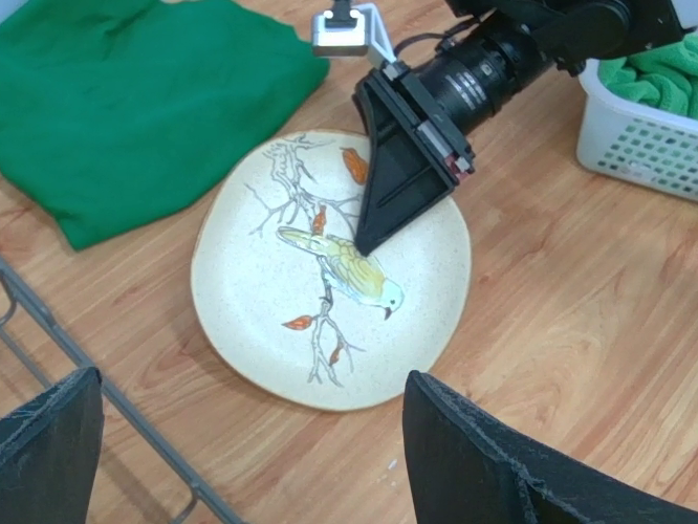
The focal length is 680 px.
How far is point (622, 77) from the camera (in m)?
0.569
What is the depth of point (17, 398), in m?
0.486
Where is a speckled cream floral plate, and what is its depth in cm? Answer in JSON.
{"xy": [327, 319], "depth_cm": 50.4}
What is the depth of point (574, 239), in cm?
57.2
